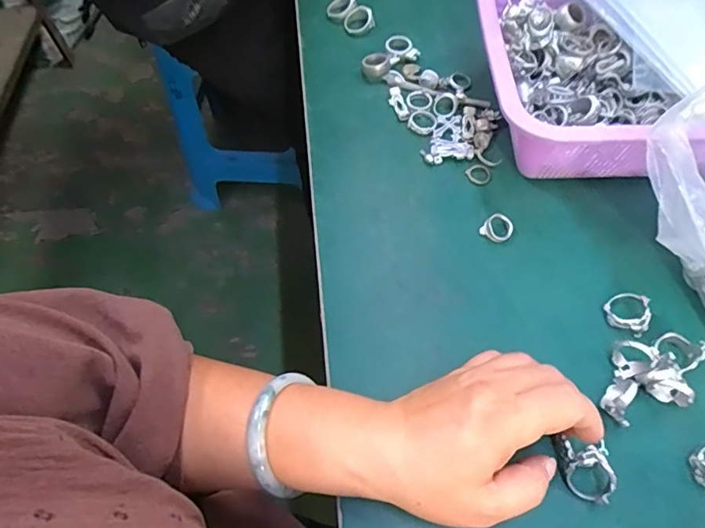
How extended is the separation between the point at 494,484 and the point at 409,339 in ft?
0.376

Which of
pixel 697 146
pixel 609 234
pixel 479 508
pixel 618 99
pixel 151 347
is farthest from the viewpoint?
pixel 618 99

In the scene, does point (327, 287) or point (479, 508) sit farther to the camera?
point (327, 287)

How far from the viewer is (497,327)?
0.336 m

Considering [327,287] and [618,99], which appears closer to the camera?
[327,287]

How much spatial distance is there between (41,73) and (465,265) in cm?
161.1

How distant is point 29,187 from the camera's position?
1348 millimetres

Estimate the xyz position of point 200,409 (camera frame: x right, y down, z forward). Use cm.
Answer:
(-8.6, 8.2, 27.8)

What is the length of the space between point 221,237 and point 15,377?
1.099m

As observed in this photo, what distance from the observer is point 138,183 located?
4.313 feet

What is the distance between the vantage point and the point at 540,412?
0.239 m

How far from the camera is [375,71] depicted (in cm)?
45.3

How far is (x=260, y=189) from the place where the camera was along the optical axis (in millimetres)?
1205

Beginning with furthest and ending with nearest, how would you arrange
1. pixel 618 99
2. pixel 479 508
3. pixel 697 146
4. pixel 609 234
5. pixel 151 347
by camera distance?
1. pixel 618 99
2. pixel 609 234
3. pixel 697 146
4. pixel 151 347
5. pixel 479 508

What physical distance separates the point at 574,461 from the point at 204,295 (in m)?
1.024

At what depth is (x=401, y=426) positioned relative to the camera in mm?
255

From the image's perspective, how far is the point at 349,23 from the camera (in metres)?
0.496

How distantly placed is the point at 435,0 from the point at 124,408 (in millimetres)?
491

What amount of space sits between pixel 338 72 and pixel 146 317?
0.302m

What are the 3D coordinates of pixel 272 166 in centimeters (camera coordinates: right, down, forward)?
(-18.7, -22.9, 115.0)

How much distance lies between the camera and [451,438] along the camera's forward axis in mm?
240

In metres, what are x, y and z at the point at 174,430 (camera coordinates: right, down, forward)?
(-0.097, 0.090, 0.268)

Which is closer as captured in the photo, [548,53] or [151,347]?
[151,347]
